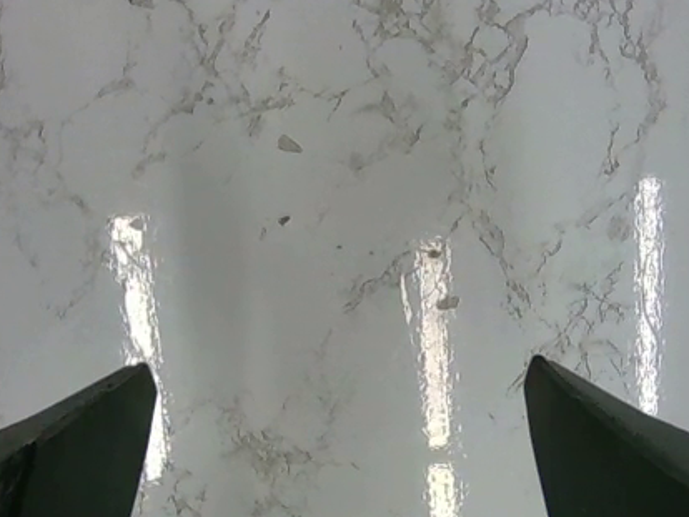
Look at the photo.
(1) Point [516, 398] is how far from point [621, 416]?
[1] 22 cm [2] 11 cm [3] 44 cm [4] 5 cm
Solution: [1]
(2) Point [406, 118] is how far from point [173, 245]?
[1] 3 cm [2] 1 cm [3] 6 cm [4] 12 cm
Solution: [4]
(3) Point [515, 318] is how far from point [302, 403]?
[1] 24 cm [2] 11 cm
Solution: [2]
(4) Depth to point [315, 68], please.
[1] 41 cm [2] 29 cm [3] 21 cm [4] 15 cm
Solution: [2]
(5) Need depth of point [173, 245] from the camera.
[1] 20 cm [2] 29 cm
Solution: [2]
